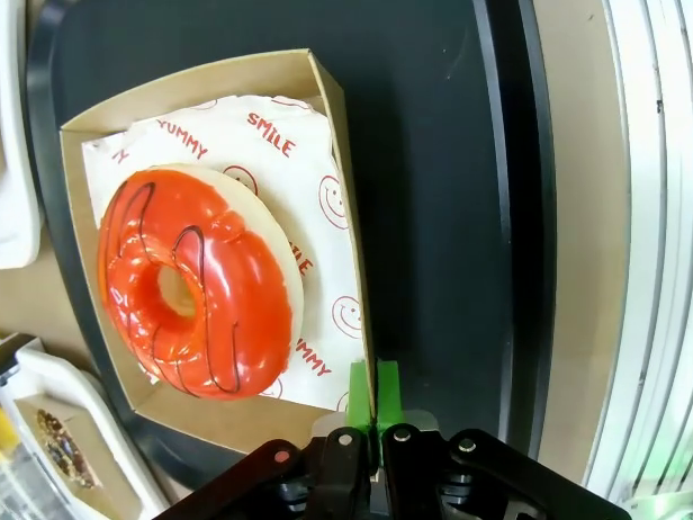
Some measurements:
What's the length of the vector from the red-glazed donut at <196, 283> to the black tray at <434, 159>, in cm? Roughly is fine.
9 cm

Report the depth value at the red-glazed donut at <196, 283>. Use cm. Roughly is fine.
12 cm

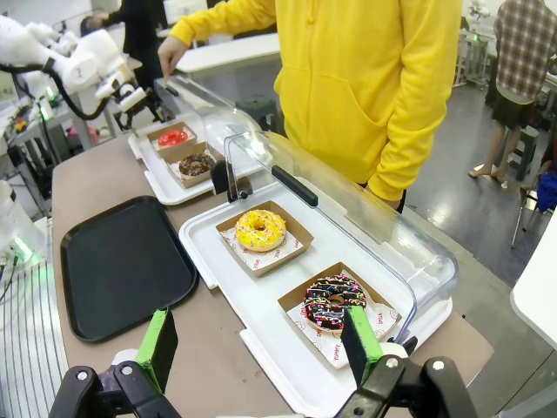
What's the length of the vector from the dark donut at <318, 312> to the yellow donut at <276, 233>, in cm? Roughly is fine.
18 cm

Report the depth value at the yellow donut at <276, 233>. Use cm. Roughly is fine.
57 cm

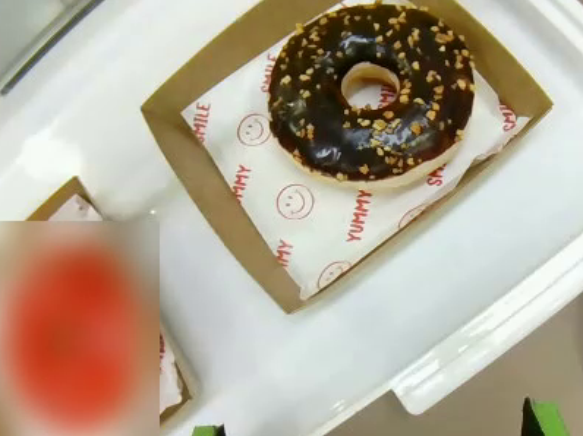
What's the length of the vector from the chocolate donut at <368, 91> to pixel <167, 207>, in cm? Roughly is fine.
12 cm

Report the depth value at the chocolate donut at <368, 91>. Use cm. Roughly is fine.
25 cm

